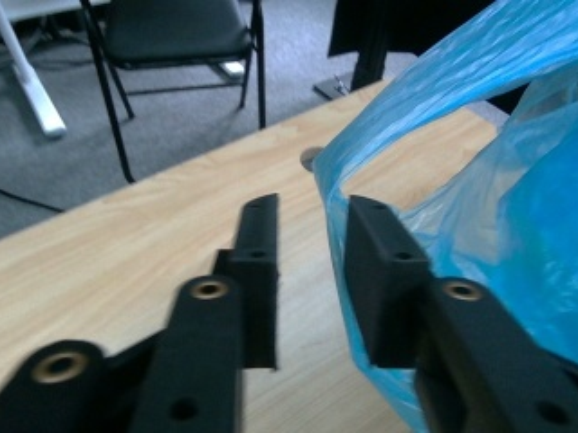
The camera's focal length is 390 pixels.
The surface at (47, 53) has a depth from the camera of 1.71m.
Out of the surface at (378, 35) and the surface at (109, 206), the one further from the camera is the surface at (378, 35).
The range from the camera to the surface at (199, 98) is 1.57m.
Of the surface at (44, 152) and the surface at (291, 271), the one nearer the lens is the surface at (291, 271).
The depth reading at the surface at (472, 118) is 0.55m.
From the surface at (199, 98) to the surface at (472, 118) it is 1.24m.
